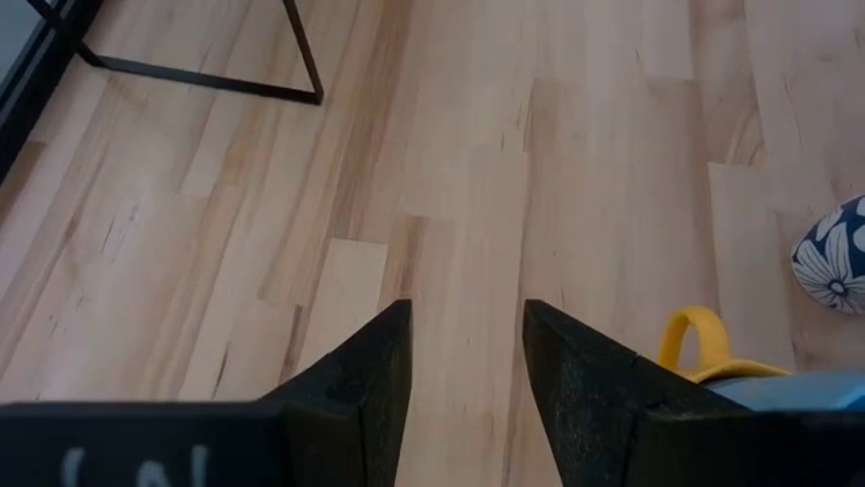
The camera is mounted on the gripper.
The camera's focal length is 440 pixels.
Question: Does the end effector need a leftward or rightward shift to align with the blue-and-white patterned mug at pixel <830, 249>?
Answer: Pretty sure it's right.

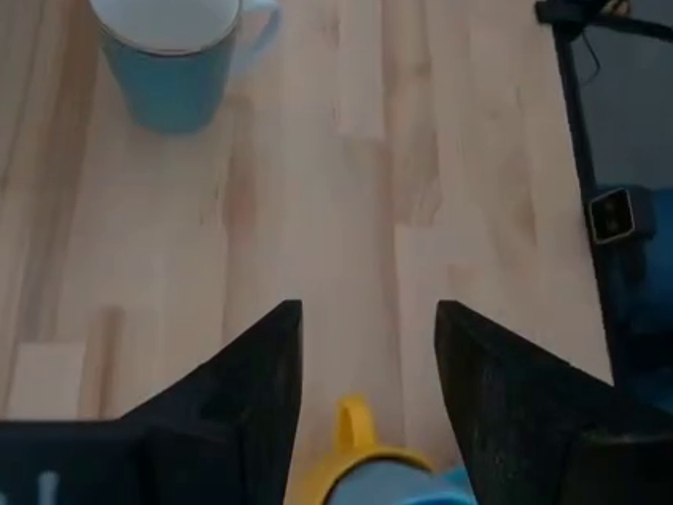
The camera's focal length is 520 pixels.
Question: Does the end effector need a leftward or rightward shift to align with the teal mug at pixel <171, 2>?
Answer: Pretty sure it's left.

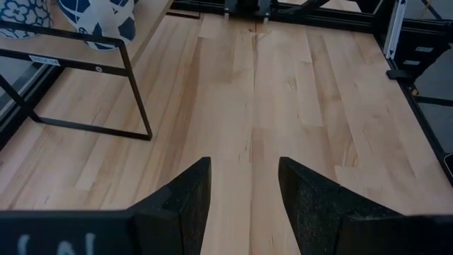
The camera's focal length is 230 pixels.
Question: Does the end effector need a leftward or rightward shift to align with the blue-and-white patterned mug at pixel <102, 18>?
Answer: Pretty sure it's left.

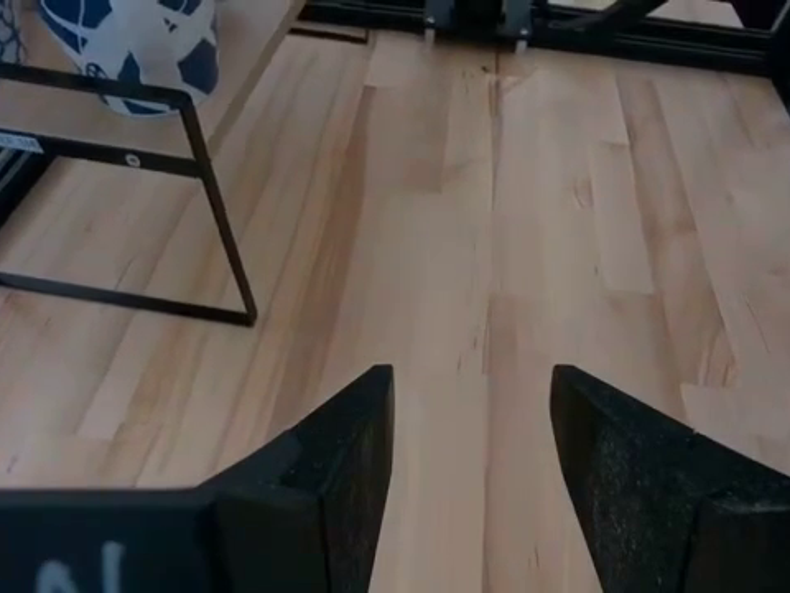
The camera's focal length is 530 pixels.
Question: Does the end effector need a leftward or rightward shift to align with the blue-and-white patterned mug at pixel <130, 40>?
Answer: Pretty sure it's left.

